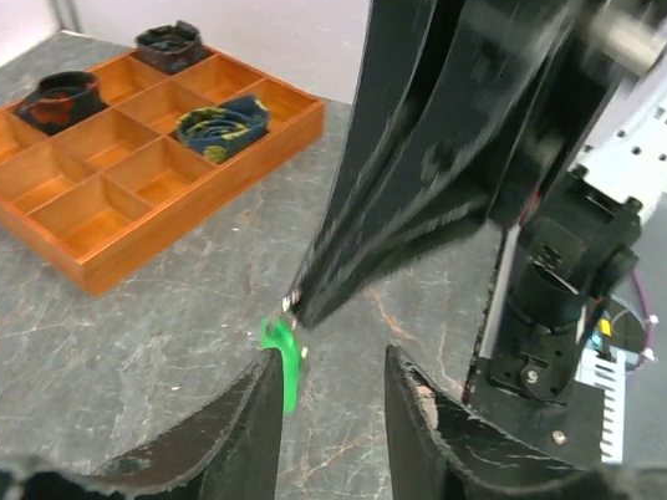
Input: How far forward until the jaws are level with the green tag at (274, 335)? (in millimetres) No need to be exact. Digits only.
Output: 32
Input: The green tag at (274, 335) sideways from the fingers: how far? (in millimetres) No need to be exact.
Output: left: 21
